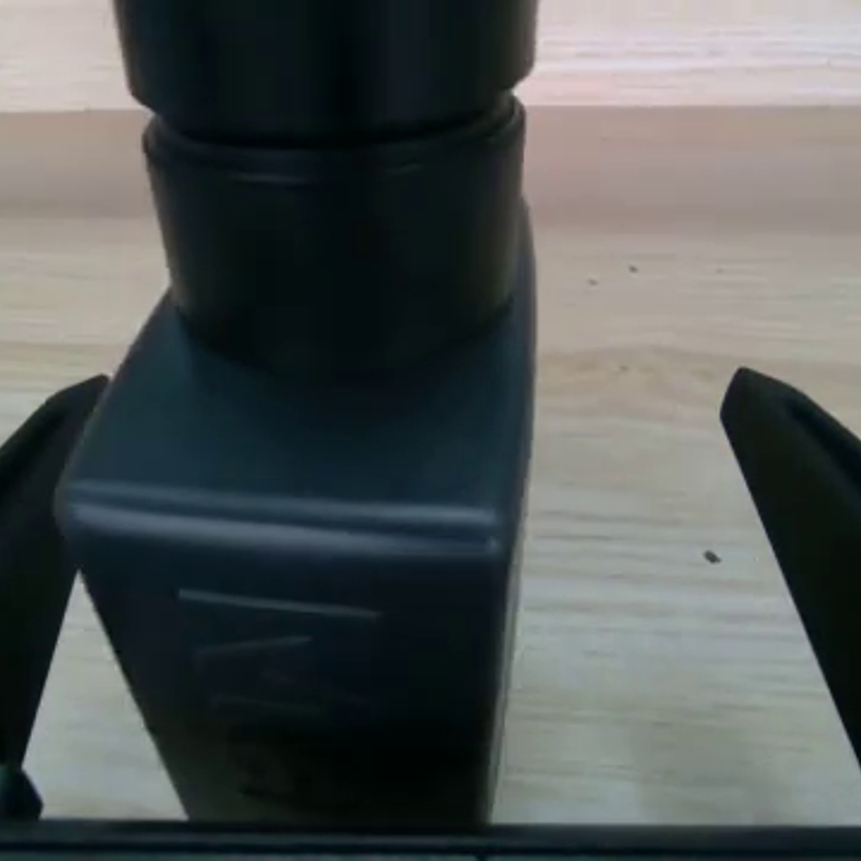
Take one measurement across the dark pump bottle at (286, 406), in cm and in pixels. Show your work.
Physical size ~ 3.5 cm
Edge pixels: (103, 399), (528, 416)
Apparent size = sqrt((528 - 103)**2 + (416 - 399)**2) = 425 px
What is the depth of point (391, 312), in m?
0.062
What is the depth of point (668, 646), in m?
0.157
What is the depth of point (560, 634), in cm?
16.1
